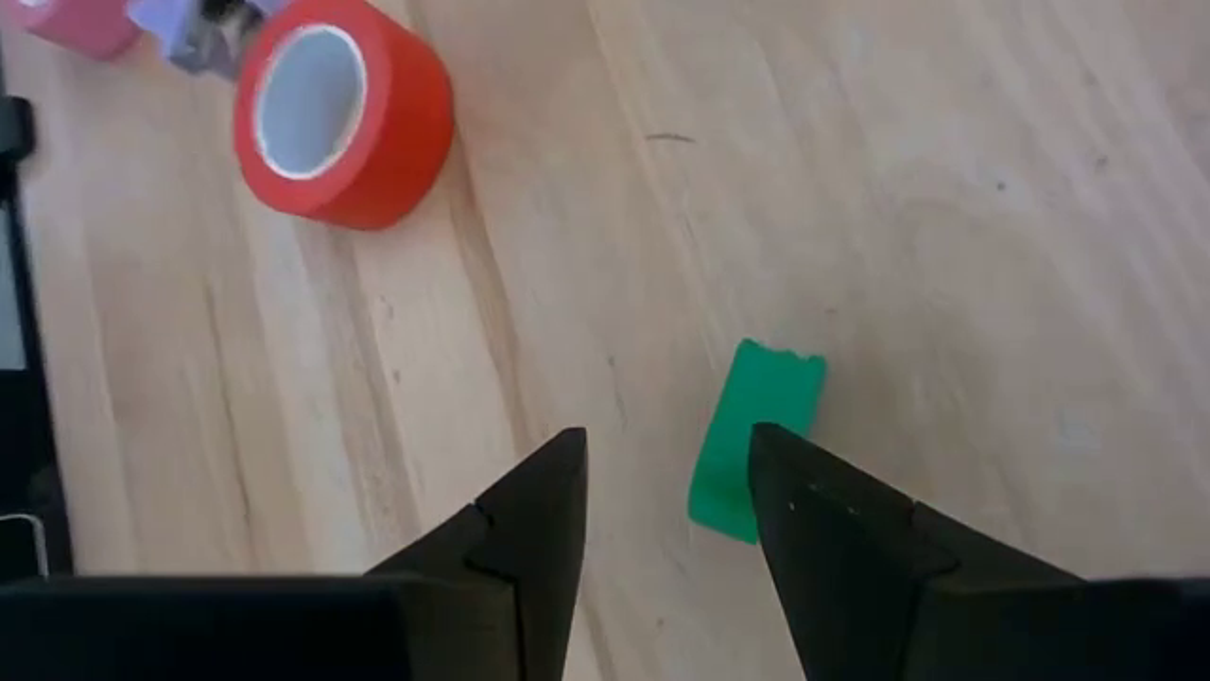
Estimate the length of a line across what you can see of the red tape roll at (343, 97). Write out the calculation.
Actual size ≈ 6.4 cm
Edges: (240, 86), (451, 136)
Apparent size = √((451 − 240)² + (136 − 86)²) = 217 px
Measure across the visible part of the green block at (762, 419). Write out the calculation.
Actual size ≈ 3.8 cm
Edges: (721, 533), (787, 350)
Apparent size = √((787 − 721)² + (533 − 350)²) = 195 px
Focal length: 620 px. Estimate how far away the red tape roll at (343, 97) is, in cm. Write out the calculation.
Distance = focal length × actual size ÷ apparent size = 620 × 6.4 ÷ 217 = 18.3 cm
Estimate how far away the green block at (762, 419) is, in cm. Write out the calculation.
Distance = focal length × actual size ÷ apparent size = 620 × 3.8 ÷ 195 = 12.1 cm
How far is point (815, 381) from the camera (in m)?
0.119
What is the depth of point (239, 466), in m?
0.207
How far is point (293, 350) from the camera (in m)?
0.198
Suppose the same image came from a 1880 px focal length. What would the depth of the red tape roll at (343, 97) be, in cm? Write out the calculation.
Distance = focal length × actual size ÷ apparent size = 1880 × 6.4 ÷ 217 = 55.4 cm
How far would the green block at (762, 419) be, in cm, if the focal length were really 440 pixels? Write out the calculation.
Distance = focal length × actual size ÷ apparent size = 440 × 3.8 ÷ 195 = 8.6 cm
